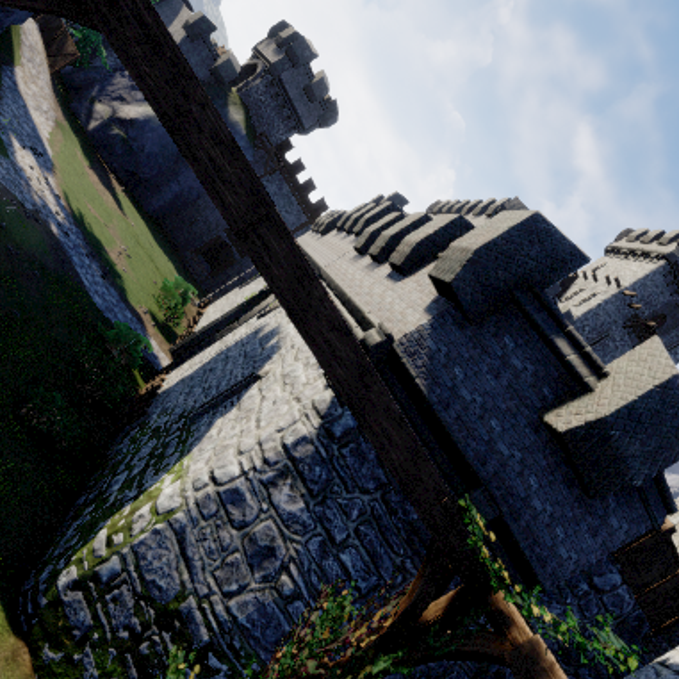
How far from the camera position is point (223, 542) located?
9.73 meters

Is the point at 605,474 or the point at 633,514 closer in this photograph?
the point at 605,474

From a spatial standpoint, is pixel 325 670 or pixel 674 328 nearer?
pixel 325 670

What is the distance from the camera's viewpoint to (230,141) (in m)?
3.98

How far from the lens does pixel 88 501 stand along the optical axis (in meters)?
13.5

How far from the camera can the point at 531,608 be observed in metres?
3.73

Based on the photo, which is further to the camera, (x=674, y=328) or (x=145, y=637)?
(x=674, y=328)

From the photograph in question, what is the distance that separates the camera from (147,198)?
4511 cm

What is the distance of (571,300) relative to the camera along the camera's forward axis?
54890 mm

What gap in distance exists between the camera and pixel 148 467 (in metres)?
13.2

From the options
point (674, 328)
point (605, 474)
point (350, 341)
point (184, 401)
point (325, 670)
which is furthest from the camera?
point (674, 328)

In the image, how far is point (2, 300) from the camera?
17198 mm

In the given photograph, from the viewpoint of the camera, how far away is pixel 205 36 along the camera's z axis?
4792cm

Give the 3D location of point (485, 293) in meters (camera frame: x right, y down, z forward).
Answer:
(2.44, -0.72, 9.56)

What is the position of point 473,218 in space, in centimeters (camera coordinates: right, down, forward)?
(1090, -946, 4746)

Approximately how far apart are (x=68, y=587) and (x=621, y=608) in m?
10.6

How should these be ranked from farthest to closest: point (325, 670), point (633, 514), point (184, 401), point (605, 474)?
point (184, 401)
point (633, 514)
point (605, 474)
point (325, 670)

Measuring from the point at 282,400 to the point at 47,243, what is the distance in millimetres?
15528

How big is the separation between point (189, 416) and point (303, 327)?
1195 centimetres

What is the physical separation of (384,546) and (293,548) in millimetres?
1567

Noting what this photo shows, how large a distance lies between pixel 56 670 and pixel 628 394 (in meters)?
10.5

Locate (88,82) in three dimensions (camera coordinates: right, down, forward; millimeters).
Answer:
(-18111, -18190, 46191)

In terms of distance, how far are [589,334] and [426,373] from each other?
47170 millimetres
